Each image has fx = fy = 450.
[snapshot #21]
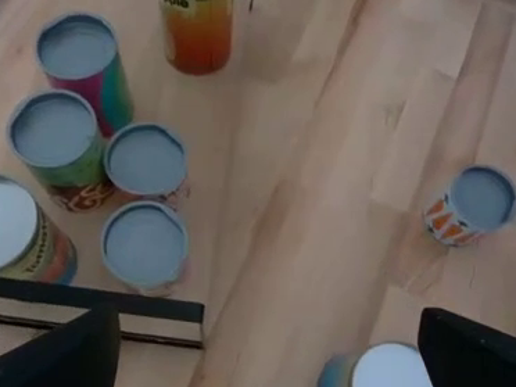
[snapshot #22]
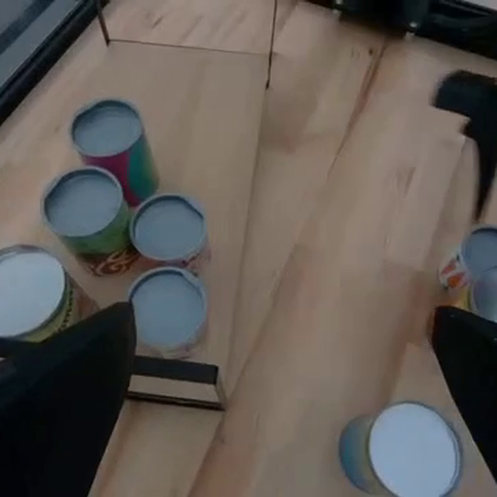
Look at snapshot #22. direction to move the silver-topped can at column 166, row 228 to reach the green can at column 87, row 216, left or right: left
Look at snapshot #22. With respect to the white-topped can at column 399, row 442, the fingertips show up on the left side of the frame.
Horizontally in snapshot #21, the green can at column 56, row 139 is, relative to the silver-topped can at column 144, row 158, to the left.
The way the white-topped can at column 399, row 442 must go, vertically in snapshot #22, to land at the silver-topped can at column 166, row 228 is up.
